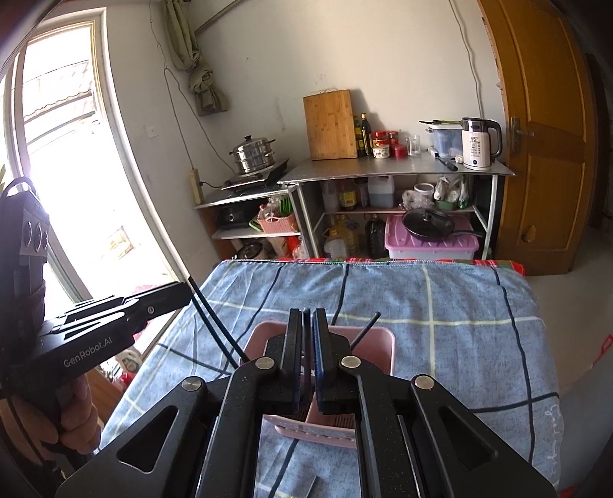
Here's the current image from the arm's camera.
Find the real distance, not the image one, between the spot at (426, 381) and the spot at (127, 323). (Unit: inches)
I get 5.5 inches.
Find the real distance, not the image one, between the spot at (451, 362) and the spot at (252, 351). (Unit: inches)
I get 10.9 inches.
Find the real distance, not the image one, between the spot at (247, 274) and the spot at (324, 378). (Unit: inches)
I get 20.7 inches.
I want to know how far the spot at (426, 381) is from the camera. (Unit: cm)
Depth: 6.2 centimetres.
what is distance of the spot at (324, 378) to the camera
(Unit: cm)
Depth: 7.1 centimetres.
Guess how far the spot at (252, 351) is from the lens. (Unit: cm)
I'd estimate 23.1 centimetres.
